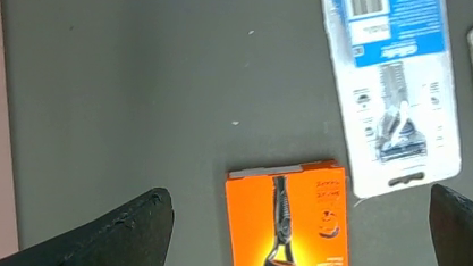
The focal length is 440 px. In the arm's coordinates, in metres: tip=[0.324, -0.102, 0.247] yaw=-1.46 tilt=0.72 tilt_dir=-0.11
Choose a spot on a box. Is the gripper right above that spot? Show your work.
Box: at (288, 233)
Spot straight below the gripper: (251, 118)
Gap right in the image ~ 0.028 m
Gap up in the image ~ -0.098 m
Image right, in the arm's axes = (cos(yaw), sin(yaw)) = (cos(-1.46), sin(-1.46)) = (0.111, -0.994)
Image up, in the arm's axes = (-sin(yaw), cos(yaw)) = (0.994, 0.111)
Move = gap right * image right + gap up * image up = 0.028 * (0.111, -0.994) + (-0.098) * (0.994, 0.111) = (-0.094, -0.039) m
New position = tip + move = (0.324, -0.102) + (-0.094, -0.039) = (0.230, -0.141) m
Distance to move = sqrt((-0.094)**2 + (-0.039)**2) = 0.102 m
Lined up (within 0.02 m)? 0.102 >= 0.02, so no
